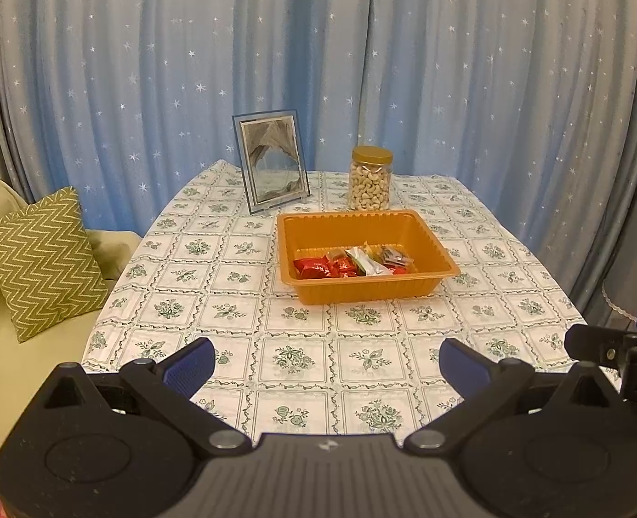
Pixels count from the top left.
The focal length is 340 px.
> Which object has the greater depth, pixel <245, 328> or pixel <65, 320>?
pixel <65, 320>
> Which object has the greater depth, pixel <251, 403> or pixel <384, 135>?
pixel <384, 135>
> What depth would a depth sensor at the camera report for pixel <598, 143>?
about 98.1 cm
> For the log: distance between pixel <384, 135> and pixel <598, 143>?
about 91.9 cm
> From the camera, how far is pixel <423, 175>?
about 104.9 cm
